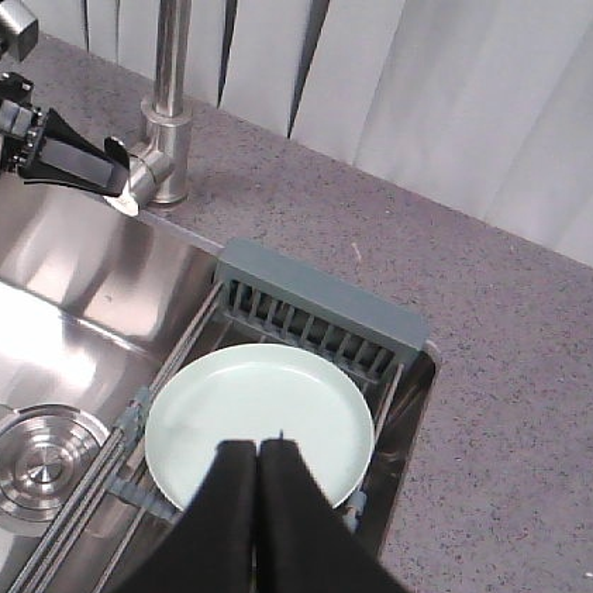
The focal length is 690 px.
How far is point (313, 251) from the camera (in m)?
0.633
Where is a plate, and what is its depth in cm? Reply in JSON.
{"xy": [258, 393], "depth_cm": 60.0}
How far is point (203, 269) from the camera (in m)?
0.643
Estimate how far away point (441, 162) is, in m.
0.668
